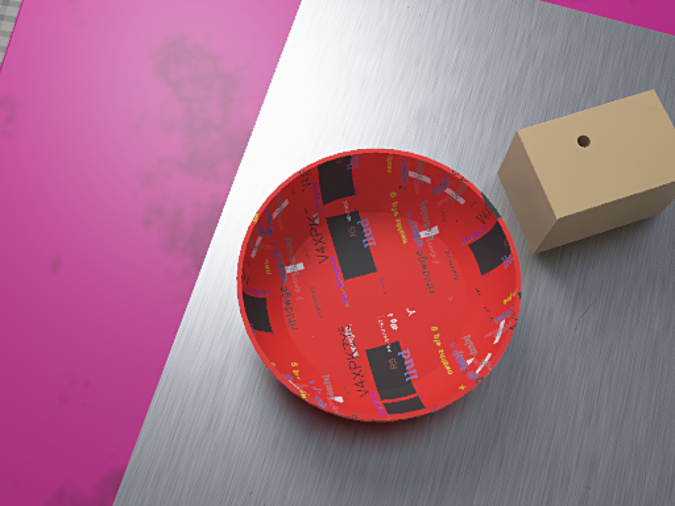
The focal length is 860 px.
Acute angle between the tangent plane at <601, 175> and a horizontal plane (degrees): 0
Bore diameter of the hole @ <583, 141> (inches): 0.3
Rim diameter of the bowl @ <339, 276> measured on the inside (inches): 5.2
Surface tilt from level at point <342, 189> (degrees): 54
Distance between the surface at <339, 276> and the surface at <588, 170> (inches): 5.3
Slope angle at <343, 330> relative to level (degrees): 0
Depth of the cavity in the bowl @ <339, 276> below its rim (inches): 1.4
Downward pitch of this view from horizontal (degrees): 71
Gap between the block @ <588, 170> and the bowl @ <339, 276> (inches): 0.8
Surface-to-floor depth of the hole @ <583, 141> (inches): 0.4
